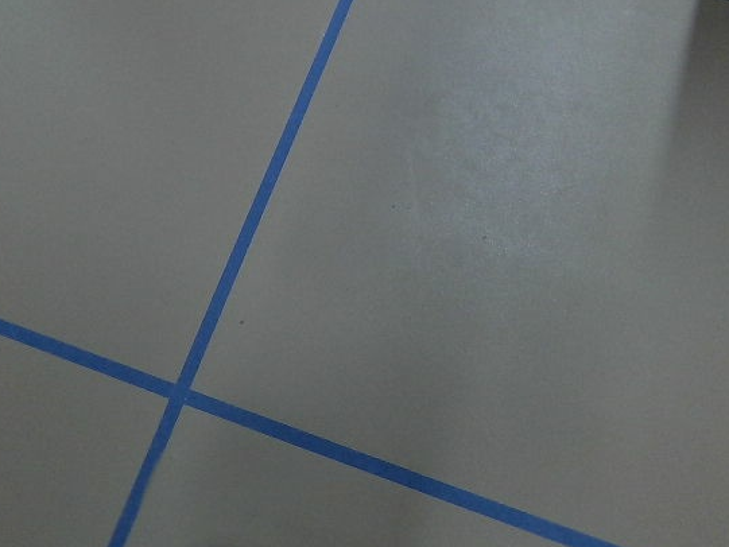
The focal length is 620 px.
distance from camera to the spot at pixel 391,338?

Roughly 16.2 in

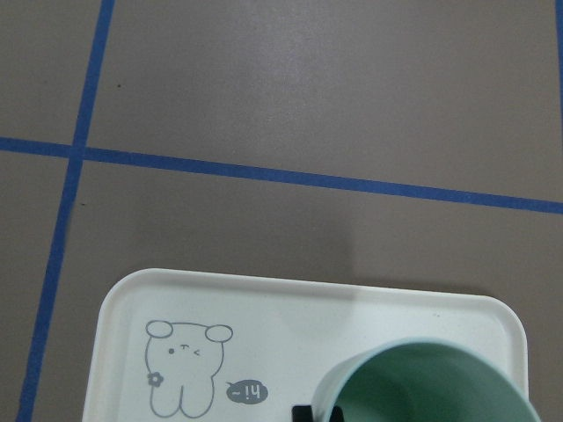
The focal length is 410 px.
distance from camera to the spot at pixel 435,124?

Roughly 13.4 in

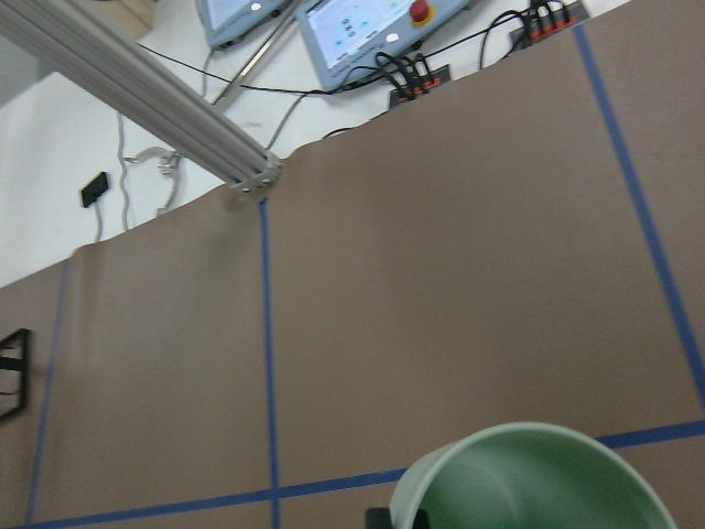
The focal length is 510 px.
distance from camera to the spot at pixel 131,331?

Roughly 27.3 in

